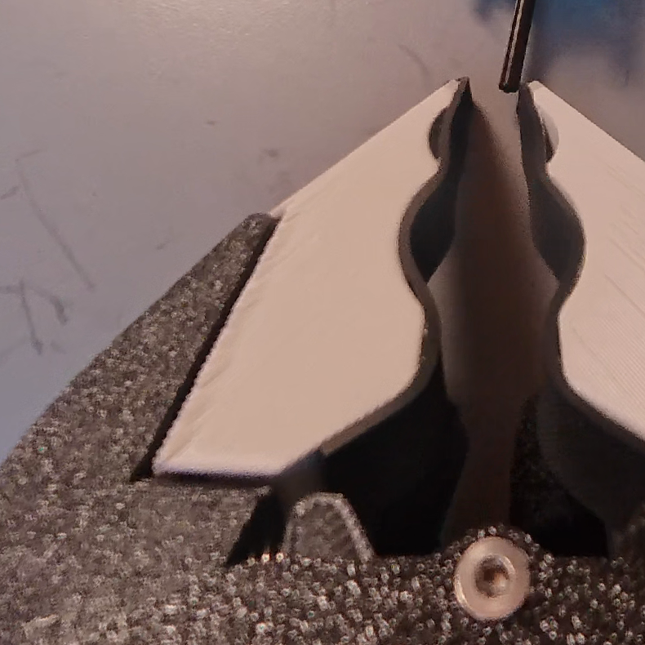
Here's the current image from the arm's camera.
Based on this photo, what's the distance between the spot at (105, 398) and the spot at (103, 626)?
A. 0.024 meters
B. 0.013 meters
A

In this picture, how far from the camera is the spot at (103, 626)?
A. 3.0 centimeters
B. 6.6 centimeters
B

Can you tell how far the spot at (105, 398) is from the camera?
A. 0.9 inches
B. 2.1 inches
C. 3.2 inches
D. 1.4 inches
C

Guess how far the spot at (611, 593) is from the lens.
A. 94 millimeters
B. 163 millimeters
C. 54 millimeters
C

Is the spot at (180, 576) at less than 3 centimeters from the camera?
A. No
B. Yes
A

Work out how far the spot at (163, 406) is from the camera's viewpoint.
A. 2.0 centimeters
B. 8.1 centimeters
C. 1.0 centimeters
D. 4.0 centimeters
B

